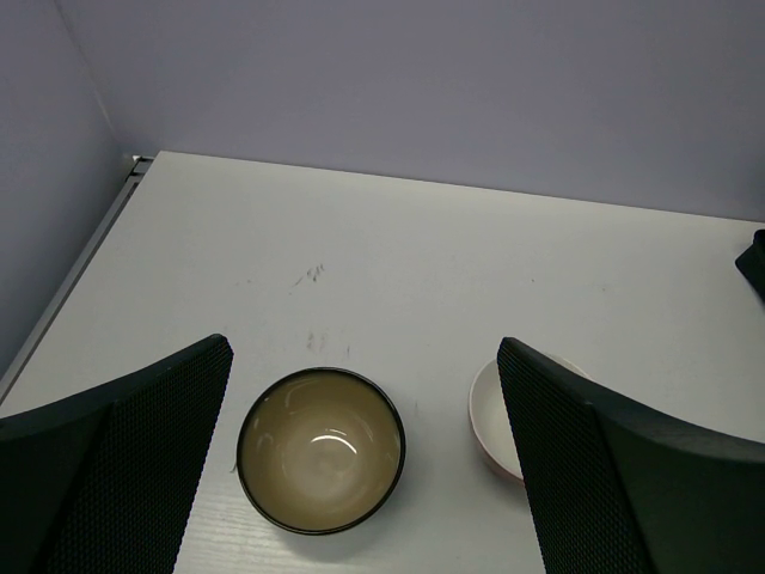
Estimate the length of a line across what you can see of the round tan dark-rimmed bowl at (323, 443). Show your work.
Physical size ≈ 12.3 cm
Edges: (237, 450), (404, 450)
Size in pixels = 404 − 237 = 167 px
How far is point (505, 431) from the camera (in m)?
0.416
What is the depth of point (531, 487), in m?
0.116
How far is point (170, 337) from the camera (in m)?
0.465
